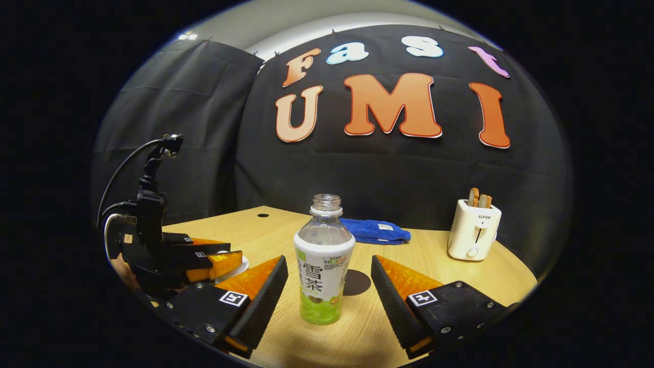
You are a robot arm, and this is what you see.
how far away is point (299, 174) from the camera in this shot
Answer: approximately 29.0in
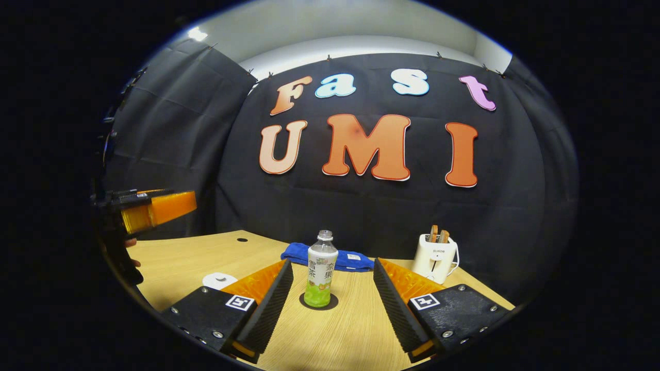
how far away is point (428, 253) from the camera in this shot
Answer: approximately 14.6in
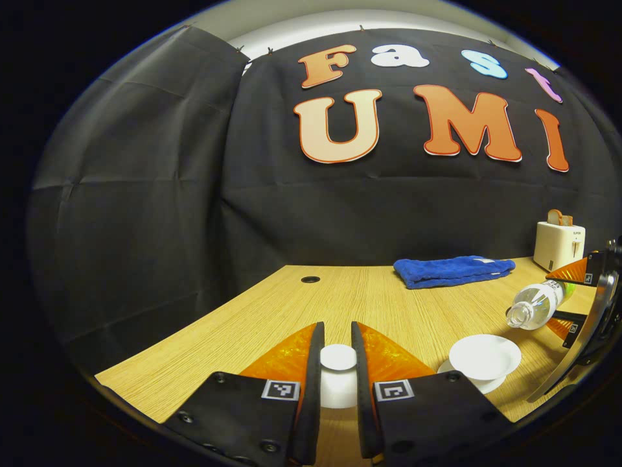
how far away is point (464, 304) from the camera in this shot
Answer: approximately 13.3in
